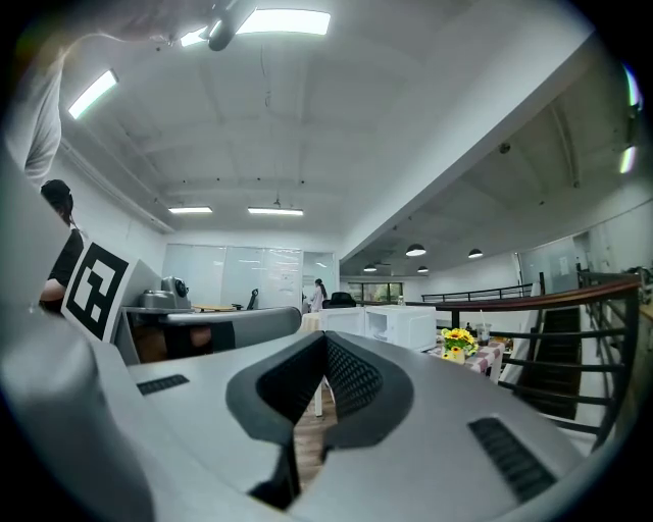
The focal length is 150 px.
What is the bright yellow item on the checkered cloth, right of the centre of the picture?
It is a bunch of yellow flowers.
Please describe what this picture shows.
The picture shows a wide-angle view of a bright indoor room with white walls and ceiling lights, with a grey and black gripper in the foreground, a black-and-white square marker and a partly visible person on the left, white box-like furniture and yellow flowers near the middle, and a staircase with dark railings on the right.
the depth at the point located at (403, 325)?
I'd say 2.4 feet.
Along the viewing direction, how far away is the spot at pixel (285, 128)?
About 7.1 feet.
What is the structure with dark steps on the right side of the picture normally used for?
Moving between floors
